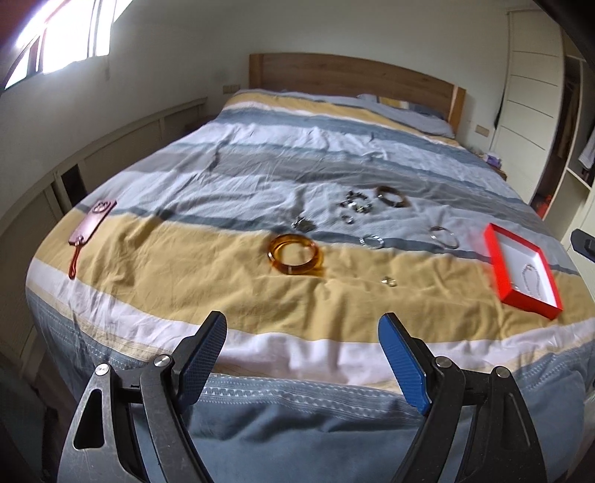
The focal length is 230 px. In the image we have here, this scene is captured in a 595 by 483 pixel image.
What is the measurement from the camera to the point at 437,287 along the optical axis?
30.2 cm

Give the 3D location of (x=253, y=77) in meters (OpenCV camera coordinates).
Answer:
(-0.414, -1.488, 1.490)

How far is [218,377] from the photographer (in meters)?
0.194

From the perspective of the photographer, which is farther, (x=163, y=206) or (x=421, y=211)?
(x=421, y=211)

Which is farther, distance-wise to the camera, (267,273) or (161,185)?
(161,185)

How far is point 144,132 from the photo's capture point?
3.604 ft

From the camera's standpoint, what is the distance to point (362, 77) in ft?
4.570

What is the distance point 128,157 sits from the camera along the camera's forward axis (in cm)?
102.9

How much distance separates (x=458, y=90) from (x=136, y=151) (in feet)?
8.245

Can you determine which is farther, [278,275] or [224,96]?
[224,96]

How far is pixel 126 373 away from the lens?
0.191 feet

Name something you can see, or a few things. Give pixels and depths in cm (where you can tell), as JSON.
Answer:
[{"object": "wardrobe", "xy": [536, 93]}, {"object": "small silver bracelet", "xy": [370, 240]}, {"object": "thin silver bangle", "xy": [443, 236]}, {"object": "striped bedspread", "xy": [185, 268], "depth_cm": 30.6}, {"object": "dark bangle", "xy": [391, 196]}, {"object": "amber bangle", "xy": [295, 255]}]

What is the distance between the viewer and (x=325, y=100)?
4.312ft

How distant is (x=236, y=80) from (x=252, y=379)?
222.2 centimetres

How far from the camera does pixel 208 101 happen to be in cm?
170.0

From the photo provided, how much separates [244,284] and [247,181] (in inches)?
11.71

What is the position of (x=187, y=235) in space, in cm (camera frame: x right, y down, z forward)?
(-19.4, -3.0, 35.1)

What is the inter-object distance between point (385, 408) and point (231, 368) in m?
0.160
